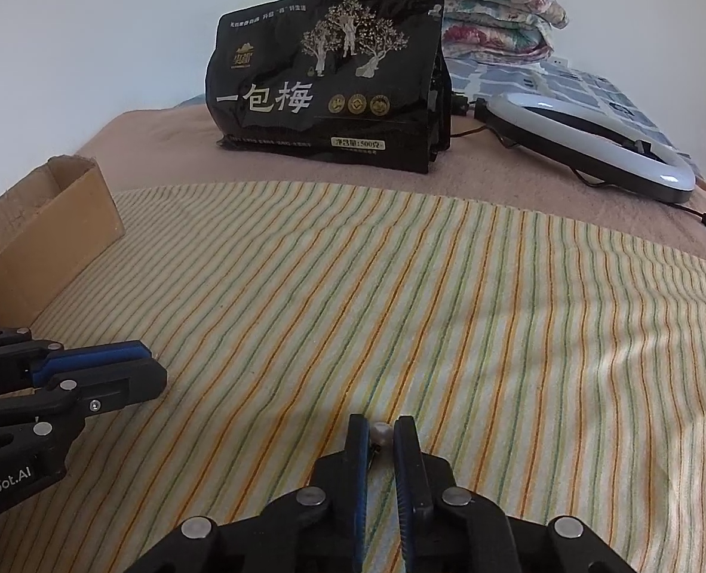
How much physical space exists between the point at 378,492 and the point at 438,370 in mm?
54

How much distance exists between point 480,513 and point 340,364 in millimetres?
89

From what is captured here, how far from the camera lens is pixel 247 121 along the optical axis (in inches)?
12.56

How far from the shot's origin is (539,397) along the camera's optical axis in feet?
0.416

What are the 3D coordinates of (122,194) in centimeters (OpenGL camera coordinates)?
(-22.7, 9.6, -30.4)

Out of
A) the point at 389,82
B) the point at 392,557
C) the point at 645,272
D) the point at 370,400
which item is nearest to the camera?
the point at 392,557

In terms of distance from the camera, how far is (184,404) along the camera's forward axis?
138mm

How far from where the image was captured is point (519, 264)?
184mm

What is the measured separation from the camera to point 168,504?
0.106m

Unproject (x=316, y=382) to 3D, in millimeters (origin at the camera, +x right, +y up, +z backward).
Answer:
(-14, -38, -141)

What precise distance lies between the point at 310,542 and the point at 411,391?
3.15 inches

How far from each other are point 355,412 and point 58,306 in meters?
0.220

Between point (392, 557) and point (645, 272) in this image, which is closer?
point (392, 557)

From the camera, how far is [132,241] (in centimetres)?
24.0

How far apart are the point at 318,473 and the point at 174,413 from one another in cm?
8.2

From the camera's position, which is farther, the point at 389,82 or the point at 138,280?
the point at 389,82

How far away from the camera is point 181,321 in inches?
6.79

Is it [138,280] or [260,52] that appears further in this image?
[260,52]

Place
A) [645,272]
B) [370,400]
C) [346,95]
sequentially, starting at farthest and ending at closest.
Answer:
[346,95] → [645,272] → [370,400]

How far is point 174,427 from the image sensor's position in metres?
0.130

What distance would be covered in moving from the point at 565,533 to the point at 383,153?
0.273 meters

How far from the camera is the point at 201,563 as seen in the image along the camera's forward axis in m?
0.051

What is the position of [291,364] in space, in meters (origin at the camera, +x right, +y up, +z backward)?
(-0.026, -0.032, -0.149)
